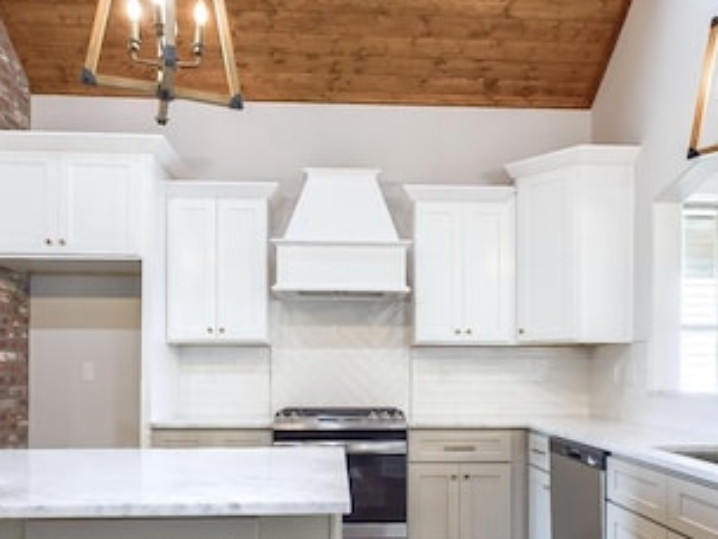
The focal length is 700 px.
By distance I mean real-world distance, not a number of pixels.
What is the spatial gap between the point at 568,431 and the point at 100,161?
2931 mm

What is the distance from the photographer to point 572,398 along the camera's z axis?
4573 mm

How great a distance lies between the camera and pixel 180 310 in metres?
4.18

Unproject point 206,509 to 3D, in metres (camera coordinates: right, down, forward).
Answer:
(-0.37, 0.59, 1.69)

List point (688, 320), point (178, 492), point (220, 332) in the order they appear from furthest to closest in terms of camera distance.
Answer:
1. point (220, 332)
2. point (688, 320)
3. point (178, 492)

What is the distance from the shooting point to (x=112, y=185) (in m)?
3.95

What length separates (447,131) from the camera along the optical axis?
478 centimetres

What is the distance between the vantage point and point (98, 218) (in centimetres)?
393

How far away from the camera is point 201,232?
13.9ft

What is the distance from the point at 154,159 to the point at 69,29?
3.43 ft

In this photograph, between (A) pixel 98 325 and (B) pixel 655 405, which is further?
(A) pixel 98 325

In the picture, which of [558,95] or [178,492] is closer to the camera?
[178,492]

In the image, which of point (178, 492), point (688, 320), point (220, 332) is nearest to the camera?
point (178, 492)

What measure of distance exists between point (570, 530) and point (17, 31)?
422 centimetres

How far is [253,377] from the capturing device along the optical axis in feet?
14.8

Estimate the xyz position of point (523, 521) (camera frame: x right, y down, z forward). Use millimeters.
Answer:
(973, 1490, 4022)

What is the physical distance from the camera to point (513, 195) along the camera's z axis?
4.35 meters

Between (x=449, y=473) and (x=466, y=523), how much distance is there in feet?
0.98

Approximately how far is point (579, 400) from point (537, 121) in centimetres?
192

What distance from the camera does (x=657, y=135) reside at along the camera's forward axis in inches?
150

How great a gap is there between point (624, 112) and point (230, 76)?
2995 millimetres

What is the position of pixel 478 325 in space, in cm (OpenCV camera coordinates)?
(74, 35, 429)
